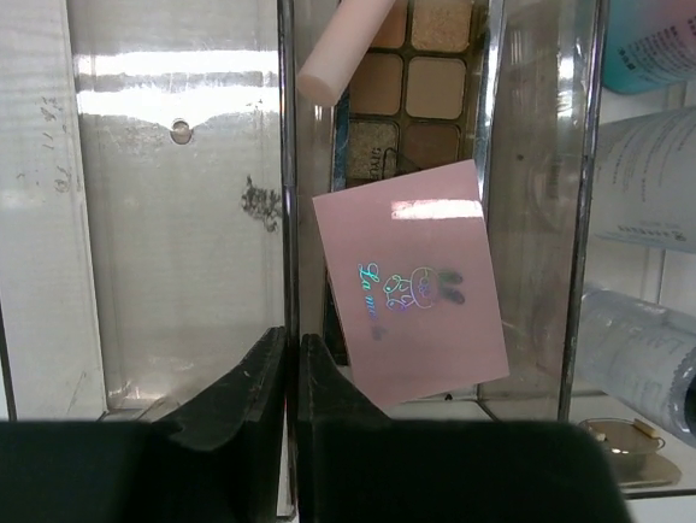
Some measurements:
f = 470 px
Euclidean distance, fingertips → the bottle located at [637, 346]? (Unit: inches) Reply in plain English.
Close to 4.3 inches.
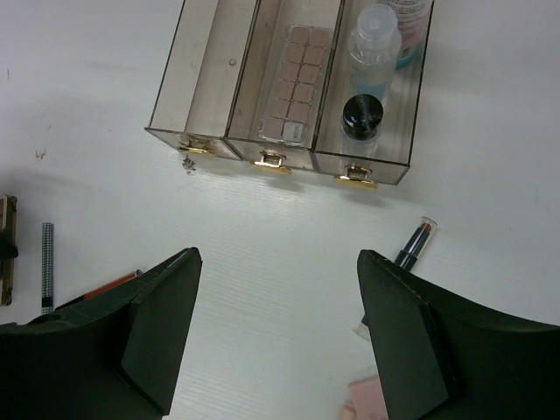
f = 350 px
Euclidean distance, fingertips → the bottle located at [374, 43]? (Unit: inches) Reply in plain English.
Close to 7.1 inches.
